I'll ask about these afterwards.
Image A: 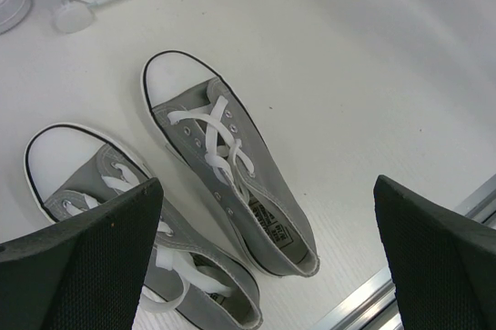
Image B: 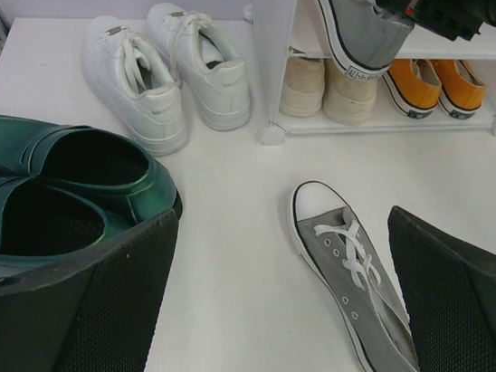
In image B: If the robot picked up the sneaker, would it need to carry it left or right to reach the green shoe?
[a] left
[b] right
[a]
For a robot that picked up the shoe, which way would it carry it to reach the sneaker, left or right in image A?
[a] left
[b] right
[a]
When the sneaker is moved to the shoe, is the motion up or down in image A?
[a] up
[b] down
[b]
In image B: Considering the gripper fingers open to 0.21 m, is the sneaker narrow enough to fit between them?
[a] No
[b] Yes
[b]
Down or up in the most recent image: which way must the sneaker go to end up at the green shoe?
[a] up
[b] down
[b]
